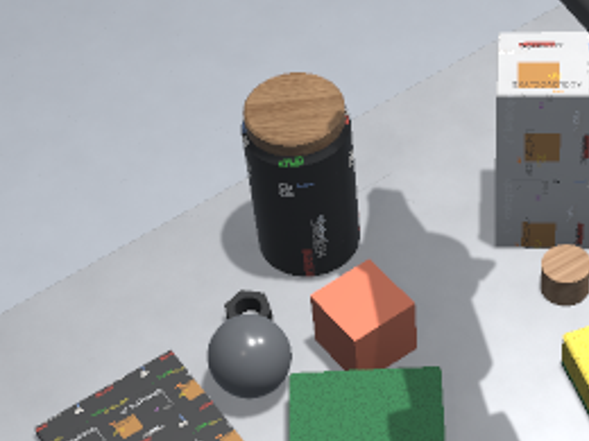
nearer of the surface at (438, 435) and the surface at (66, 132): the surface at (438, 435)
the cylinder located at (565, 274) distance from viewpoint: 4.1 feet
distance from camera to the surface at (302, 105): 4.0 feet
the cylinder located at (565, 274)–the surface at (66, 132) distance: 4.4 feet
